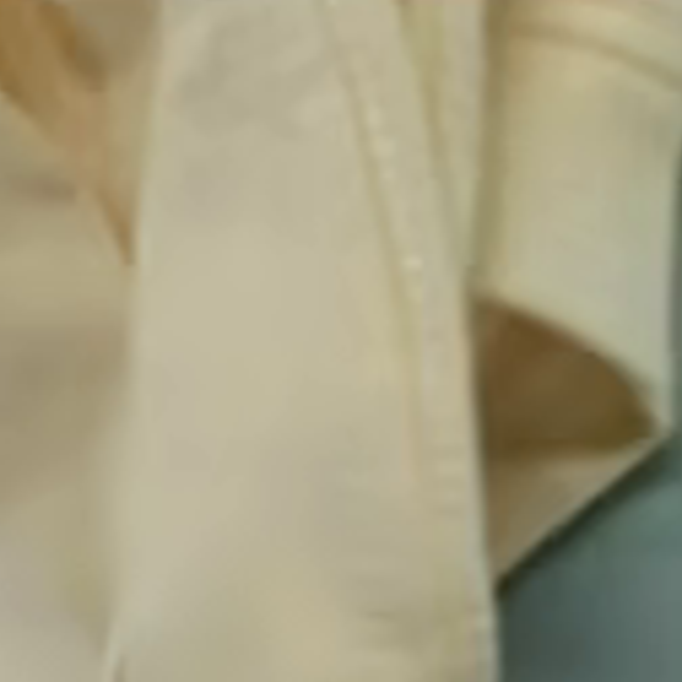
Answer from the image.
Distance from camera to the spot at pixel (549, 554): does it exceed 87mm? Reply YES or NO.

YES.

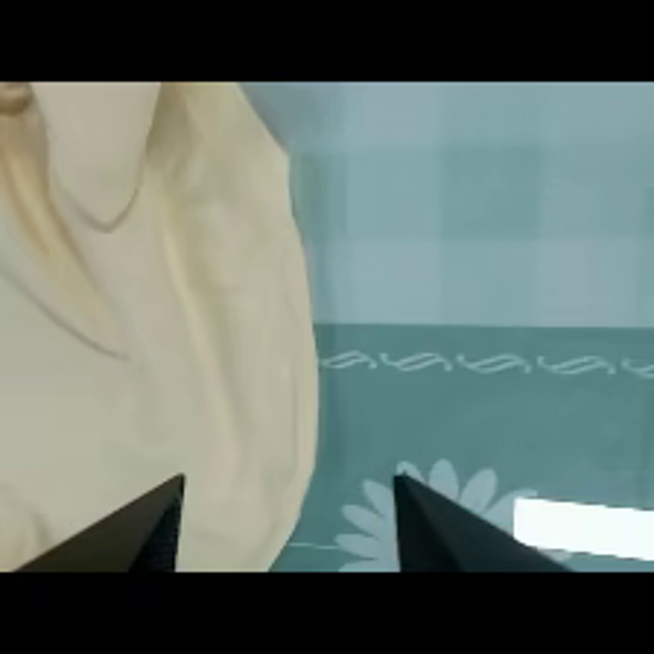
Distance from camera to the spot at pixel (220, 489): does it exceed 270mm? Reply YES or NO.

YES.

